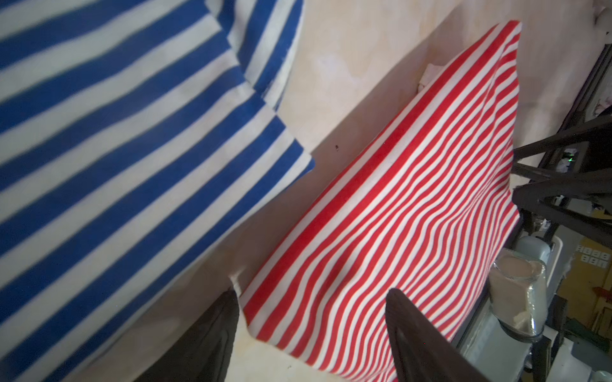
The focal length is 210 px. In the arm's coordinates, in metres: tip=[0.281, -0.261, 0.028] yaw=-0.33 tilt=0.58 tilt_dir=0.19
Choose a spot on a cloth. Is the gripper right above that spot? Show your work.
Cloth: at (409, 224)
Spot straight below the gripper: (306, 307)
Offset right in the picture ~ 0.068 m
Offset up in the picture ~ 0.023 m
Picture right, in the arm's axes = (cos(yaw), sin(yaw)) = (cos(-0.33), sin(-0.33)) = (0.946, -0.324)
Picture up, in the arm's axes = (-sin(yaw), cos(yaw)) = (0.324, 0.946)
Move = offset right * picture right + offset up * picture up = 0.068 * (0.946, -0.324) + 0.023 * (0.324, 0.946) = (0.072, 0.000) m
Target = tip + move = (0.281, -0.261) + (0.072, 0.000) = (0.353, -0.261) m
Length of the move = sqrt(0.072**2 + 0.000**2) = 0.072 m
Lined up (within 0.02 m)? 0.072 >= 0.02, so no
